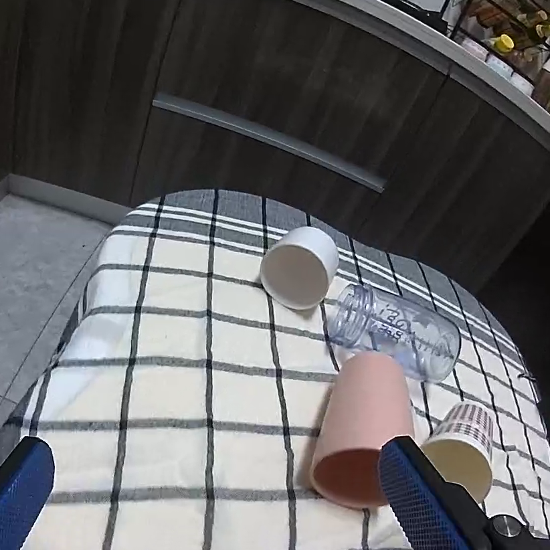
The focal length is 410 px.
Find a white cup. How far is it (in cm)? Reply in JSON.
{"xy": [298, 267], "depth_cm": 37.3}
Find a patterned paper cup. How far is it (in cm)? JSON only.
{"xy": [462, 446], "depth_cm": 26.4}
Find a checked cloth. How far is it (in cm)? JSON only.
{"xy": [193, 394], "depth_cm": 30.4}
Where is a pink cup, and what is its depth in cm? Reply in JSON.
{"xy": [362, 433], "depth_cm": 24.4}
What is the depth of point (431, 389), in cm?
39.3
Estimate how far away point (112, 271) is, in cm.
36.3
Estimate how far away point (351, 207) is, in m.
0.968
